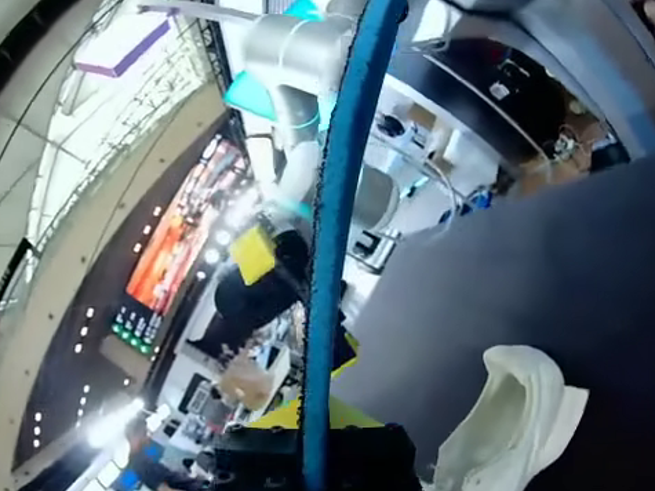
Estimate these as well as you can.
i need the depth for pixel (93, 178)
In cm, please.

447.7 cm from the camera.

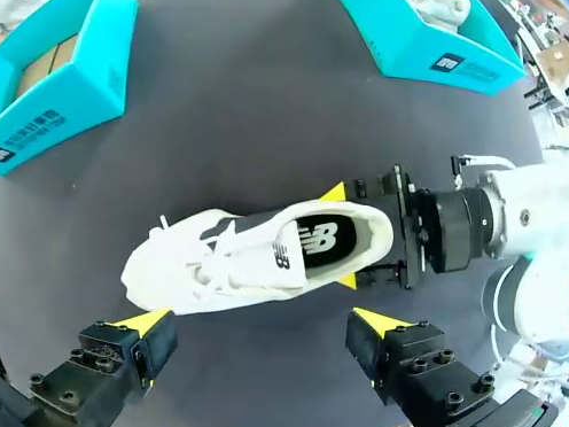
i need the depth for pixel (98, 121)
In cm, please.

26.3 cm from the camera.

